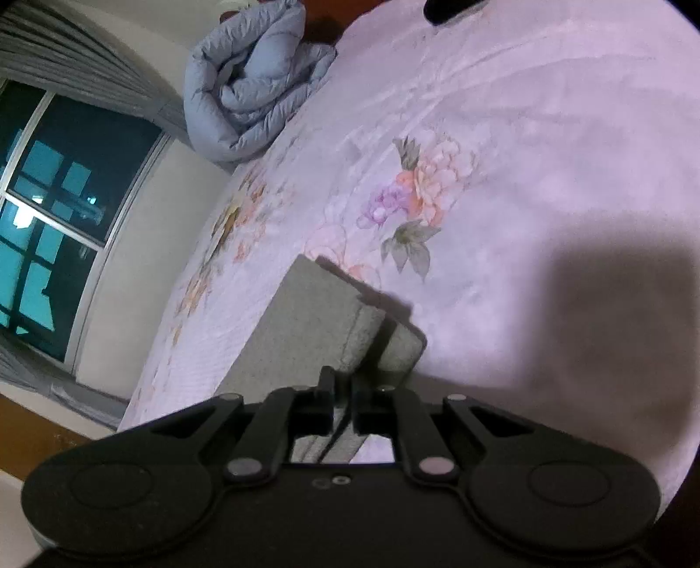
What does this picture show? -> A black gripper is positioned at a folded grey cloth lying on a pale pink floral bedsheet.
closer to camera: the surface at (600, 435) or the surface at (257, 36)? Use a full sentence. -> In the depth comparison of the surface at (600, 435) and the surface at (257, 36), the closer one is the surface at (600, 435).
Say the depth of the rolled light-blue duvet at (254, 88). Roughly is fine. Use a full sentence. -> The distance from the camera to the rolled light-blue duvet at (254, 88) is 70 cm.
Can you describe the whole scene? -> The tilted view shows a bed covered with a pale pink sheet printed with flowers, with a folded grey cloth in front of a black two-sided gripper. A bundled, puffy blue-grey quilt sits at the far end of the bed. On the left, a window with grey curtains looks dark, with bluish-green patches in the glass.
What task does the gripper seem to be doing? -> It seems to be handling or folding a piece of grey cloth on a bed.
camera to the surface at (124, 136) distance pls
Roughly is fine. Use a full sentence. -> Seen from the camera, the surface at (124, 136) lies at a depth of 136 cm.
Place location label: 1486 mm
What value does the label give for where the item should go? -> The label gives 1486 mm.
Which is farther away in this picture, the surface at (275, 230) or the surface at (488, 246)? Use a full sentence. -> Measured from the camera, the farther of the surface at (275, 230) and the surface at (488, 246) is the surface at (275, 230).
